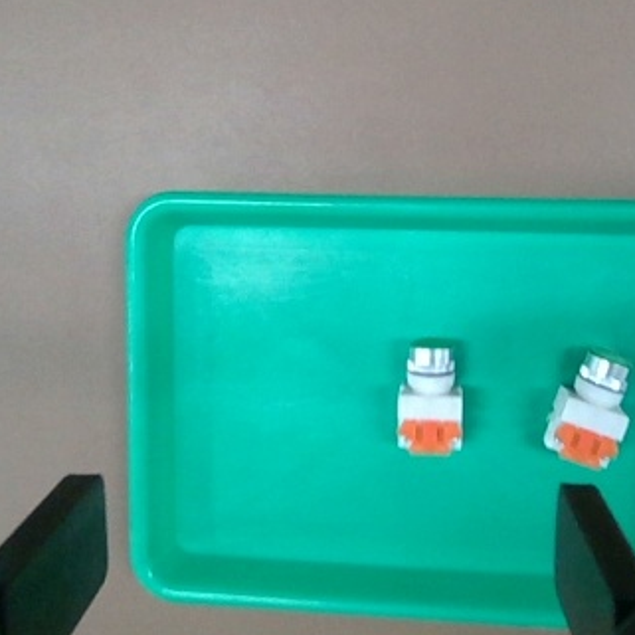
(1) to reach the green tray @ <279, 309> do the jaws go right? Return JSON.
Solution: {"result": false}
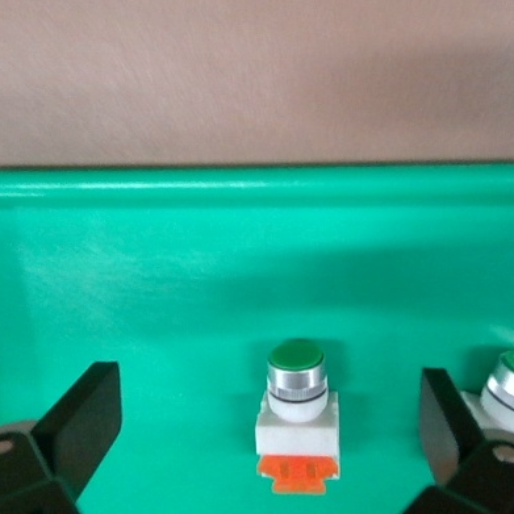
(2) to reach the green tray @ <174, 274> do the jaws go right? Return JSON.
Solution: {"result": false}
